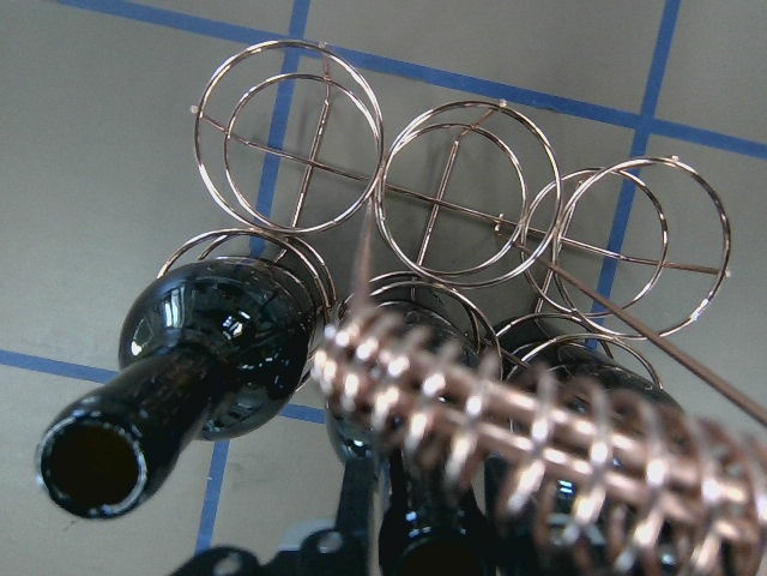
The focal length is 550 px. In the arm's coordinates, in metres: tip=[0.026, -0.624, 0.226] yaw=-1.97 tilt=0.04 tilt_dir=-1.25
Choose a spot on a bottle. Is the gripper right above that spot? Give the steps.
Bottle: pixel (217, 336)
Where the gripper would land: (394, 351)
Error right in the image: about -0.069 m
Error up in the image: about 0.042 m
Image right, in the arm's axes = (cos(yaw), sin(yaw)) = (cos(-1.97), sin(-1.97)) = (-0.389, -0.921)
Image up, in the arm's axes = (-sin(yaw), cos(yaw)) = (0.921, -0.389)
Move = error right * image right + error up * image up = -0.069 * (-0.389, -0.921) + 0.042 * (0.921, -0.389) = (0.066, 0.047) m
Goal = tip + move = (0.026, -0.624) + (0.066, 0.047) = (0.092, -0.577) m
Distance to move = sqrt(0.066^2 + 0.047^2) = 0.081 m
Lined up (within 0.02 m)? 0.081 >= 0.02, so no
